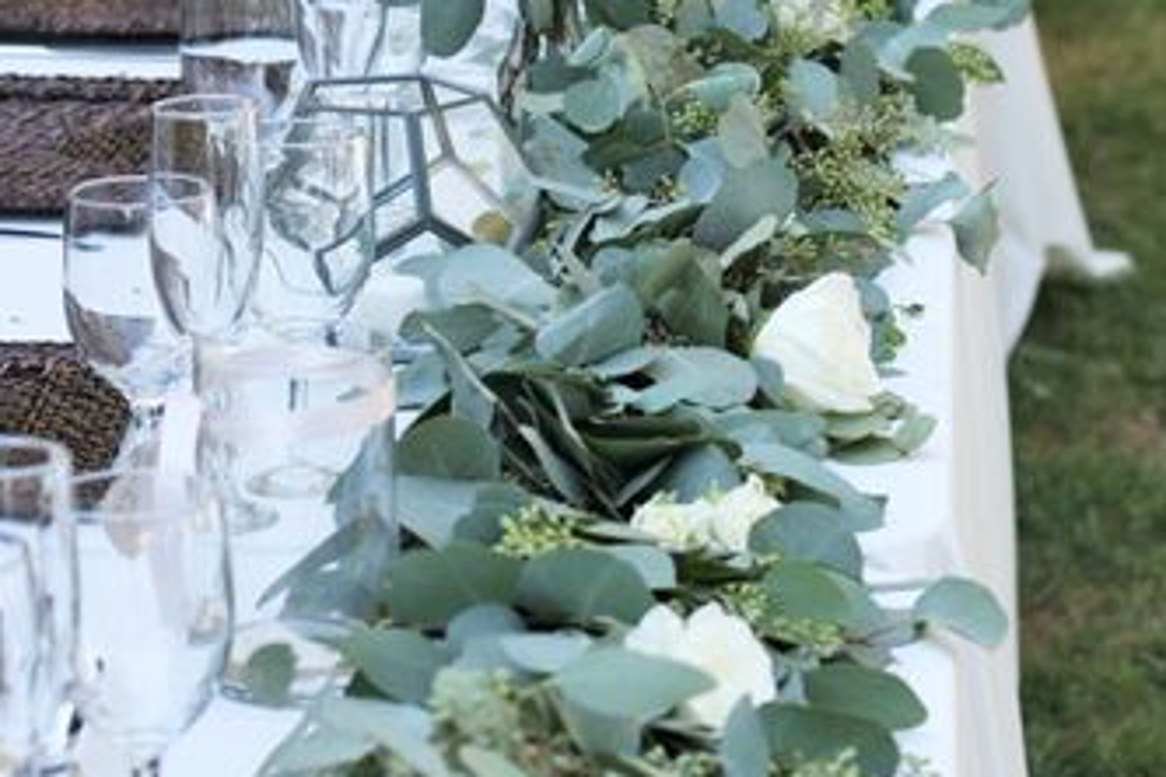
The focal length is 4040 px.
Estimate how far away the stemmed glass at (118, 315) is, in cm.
228.7
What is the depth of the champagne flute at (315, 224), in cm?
238.9
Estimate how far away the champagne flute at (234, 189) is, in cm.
229.5
